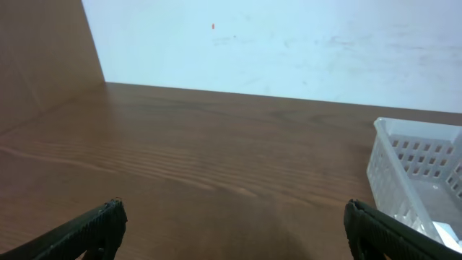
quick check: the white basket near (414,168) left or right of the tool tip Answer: right
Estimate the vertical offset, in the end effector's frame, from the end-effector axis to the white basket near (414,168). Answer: down 13.2 cm
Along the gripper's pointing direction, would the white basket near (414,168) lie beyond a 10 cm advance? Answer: yes
